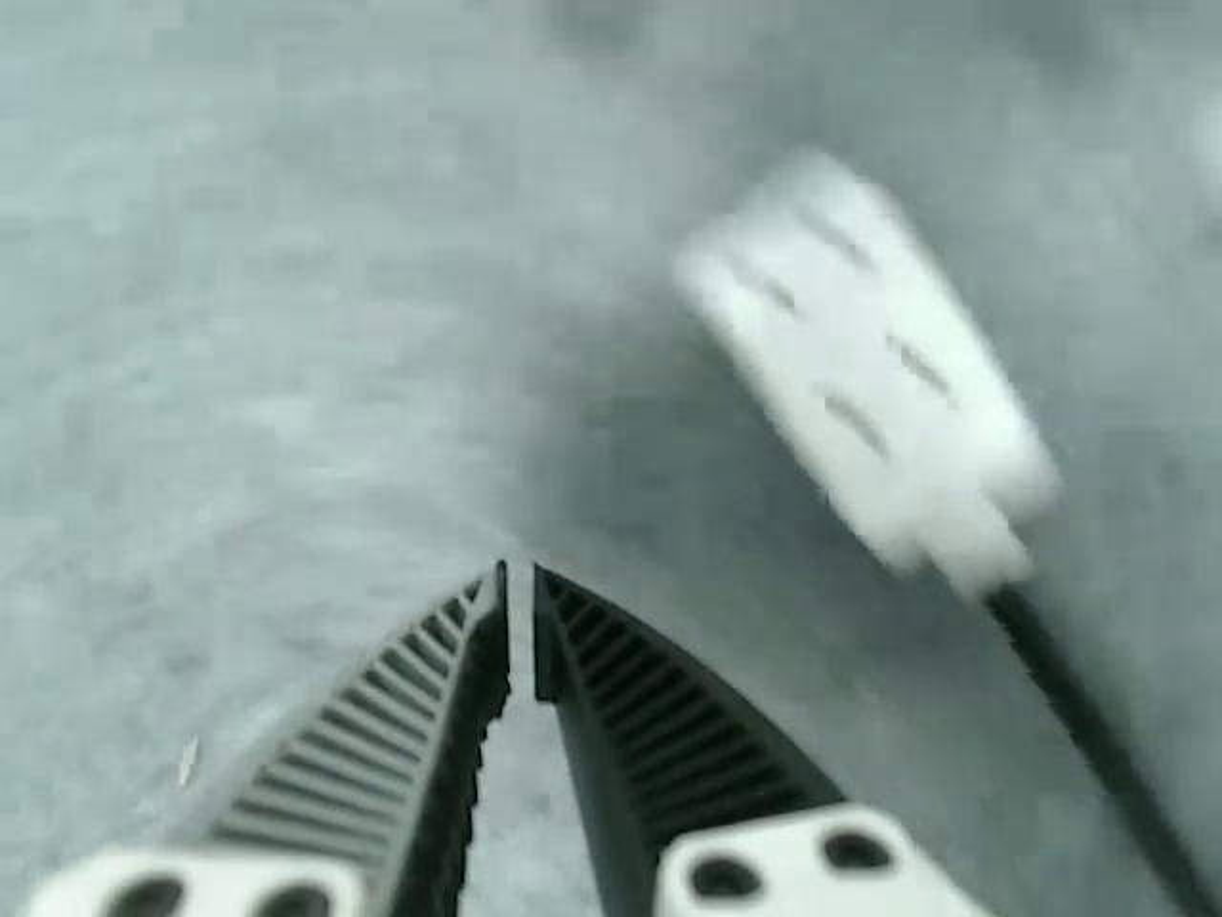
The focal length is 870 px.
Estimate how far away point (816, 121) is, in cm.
12.2
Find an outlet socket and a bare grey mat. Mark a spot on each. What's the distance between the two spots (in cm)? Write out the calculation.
Outlet socket: pixel (862, 363), depth ≈ 11.1 cm
Bare grey mat: pixel (251, 325), depth ≈ 15.3 cm
Gap across the image ≈ 9.5 cm
Depth gap = 15.3 − 11.1 = 4.2 cm
Total distance = √(gap across the image² + depth gap²) = √(9.5² + 4.2²) = 10.4 cm
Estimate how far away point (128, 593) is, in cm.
16.1
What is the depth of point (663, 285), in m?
0.134
